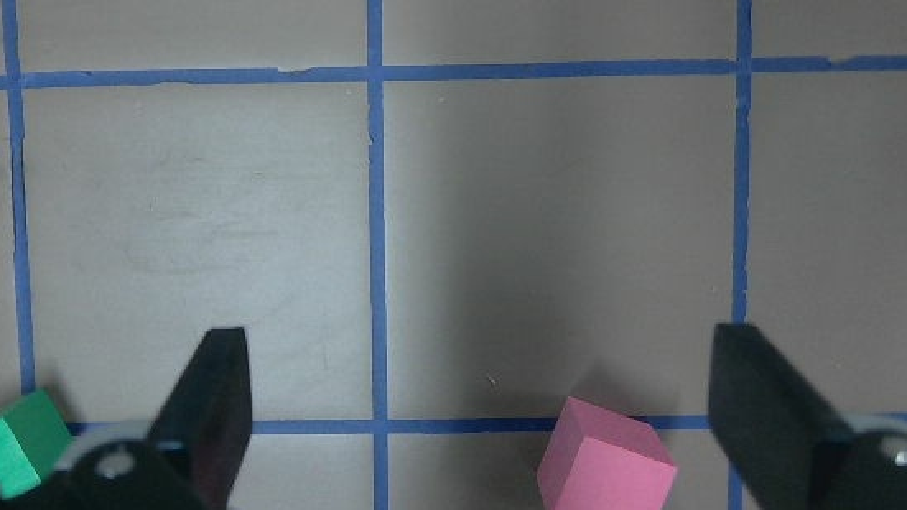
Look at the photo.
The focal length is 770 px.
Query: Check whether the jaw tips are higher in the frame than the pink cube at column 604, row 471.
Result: Yes.
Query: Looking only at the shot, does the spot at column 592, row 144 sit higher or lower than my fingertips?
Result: In the shot, the spot at column 592, row 144 appears higher than the fingertips.
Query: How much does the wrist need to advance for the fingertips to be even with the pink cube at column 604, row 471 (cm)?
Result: That'd be 26.5 cm.
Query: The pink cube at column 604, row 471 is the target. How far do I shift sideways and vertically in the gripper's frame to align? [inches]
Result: Move 3.6 in right and 8.2 in down.
